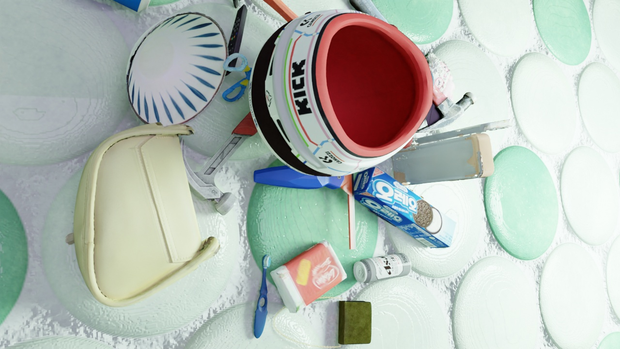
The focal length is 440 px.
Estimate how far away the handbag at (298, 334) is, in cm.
76.2
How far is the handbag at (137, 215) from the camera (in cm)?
61.2
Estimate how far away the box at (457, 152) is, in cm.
81.6
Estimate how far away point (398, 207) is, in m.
0.823
